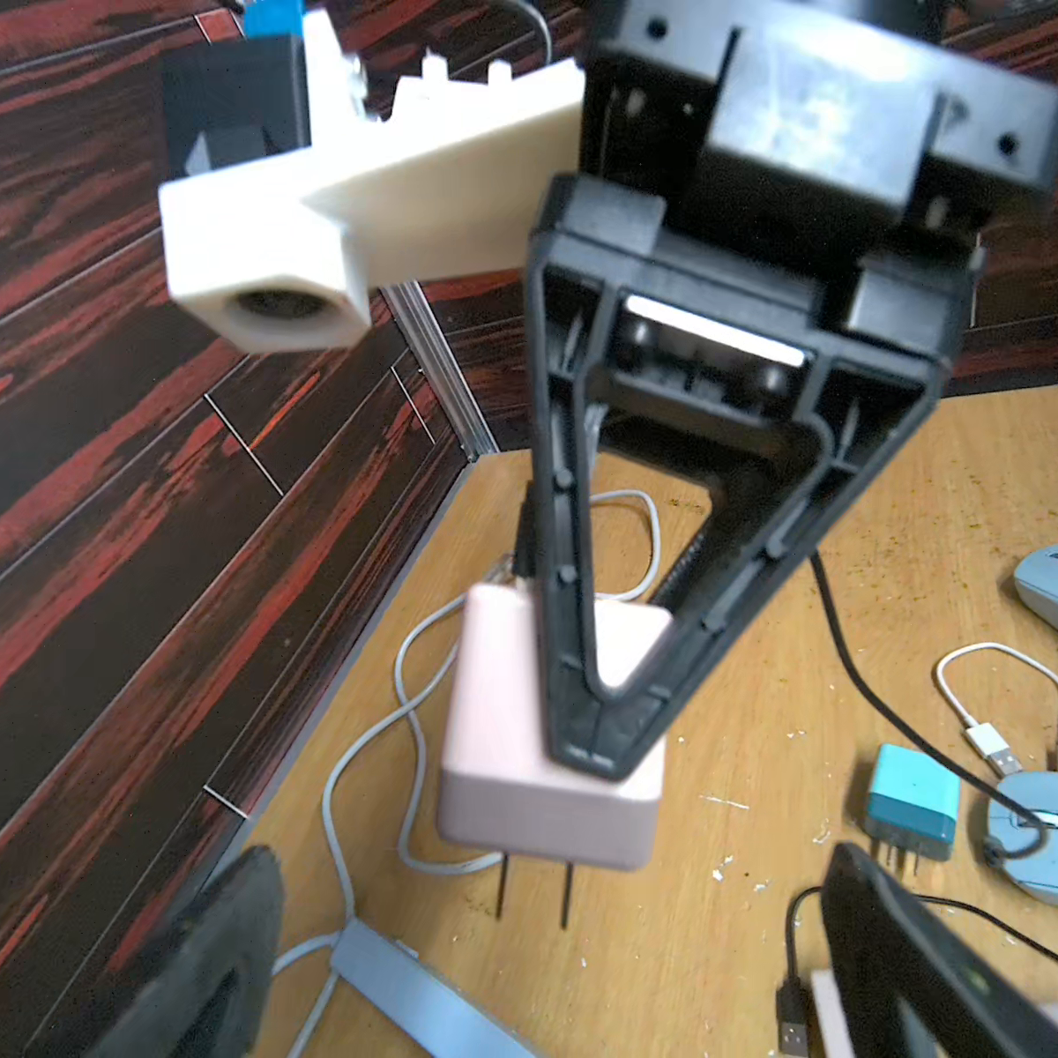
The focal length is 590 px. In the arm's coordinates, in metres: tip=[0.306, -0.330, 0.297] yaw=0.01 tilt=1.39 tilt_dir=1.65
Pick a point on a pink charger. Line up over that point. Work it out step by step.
Pink charger: at (542, 761)
Going straight down, the gripper lands: below the picture
Error right in the picture ~ 0.003 m
Error up in the picture ~ 0.014 m
Picture right, in the arm's axes = (cos(yaw), sin(yaw)) = (cos(0.01), sin(0.01)) = (1.000, 0.010)
Picture up, in the arm's axes = (-sin(yaw), cos(yaw)) = (-0.010, 1.000)
Move = error right * picture right + error up * picture up = 0.003 * (1.000, 0.010) + 0.014 * (-0.010, 1.000) = (0.003, 0.014) m
Goal = tip + move = (0.306, -0.330) + (0.003, 0.014) = (0.309, -0.316) m
Length of the move = sqrt(0.003**2 + 0.014**2) = 0.014 m
Lined up already (within 0.02 m)? 0.014 < 0.02, so yes
